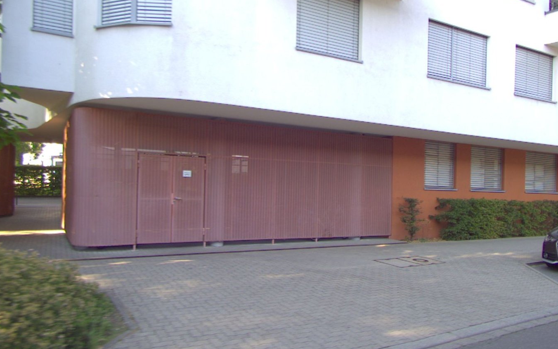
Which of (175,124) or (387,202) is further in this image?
(387,202)

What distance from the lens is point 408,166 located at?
1324cm

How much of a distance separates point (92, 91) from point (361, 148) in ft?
24.8

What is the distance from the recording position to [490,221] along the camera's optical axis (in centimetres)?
1395

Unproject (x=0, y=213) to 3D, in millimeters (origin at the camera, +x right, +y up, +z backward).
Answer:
(-9529, -1265, -13457)

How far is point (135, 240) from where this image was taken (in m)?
8.99

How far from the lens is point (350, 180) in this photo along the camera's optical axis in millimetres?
12092

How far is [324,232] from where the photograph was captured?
38.0 feet

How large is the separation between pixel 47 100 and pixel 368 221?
9.33m

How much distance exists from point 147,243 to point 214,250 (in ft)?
5.65

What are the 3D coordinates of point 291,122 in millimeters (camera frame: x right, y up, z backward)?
(321, 1331, -10828)

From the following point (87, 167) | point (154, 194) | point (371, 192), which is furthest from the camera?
point (371, 192)

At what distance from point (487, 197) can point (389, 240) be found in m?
4.29

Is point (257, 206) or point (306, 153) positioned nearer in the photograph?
point (257, 206)

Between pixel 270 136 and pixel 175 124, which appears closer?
pixel 175 124

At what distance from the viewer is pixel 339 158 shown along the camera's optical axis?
11.9 meters

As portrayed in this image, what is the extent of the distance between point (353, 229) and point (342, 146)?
238 cm

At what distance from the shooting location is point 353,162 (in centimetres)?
1212

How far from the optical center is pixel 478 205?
13.6 meters

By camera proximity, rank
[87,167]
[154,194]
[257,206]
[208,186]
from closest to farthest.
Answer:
1. [87,167]
2. [154,194]
3. [208,186]
4. [257,206]

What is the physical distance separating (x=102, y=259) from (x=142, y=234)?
1384mm

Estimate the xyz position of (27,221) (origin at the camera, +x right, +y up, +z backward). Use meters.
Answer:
(-8.04, -1.44, -12.60)

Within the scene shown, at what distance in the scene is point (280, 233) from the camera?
426 inches
